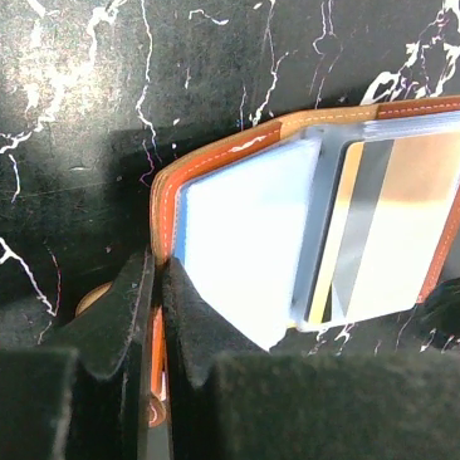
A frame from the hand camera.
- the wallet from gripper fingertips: 6.7 centimeters
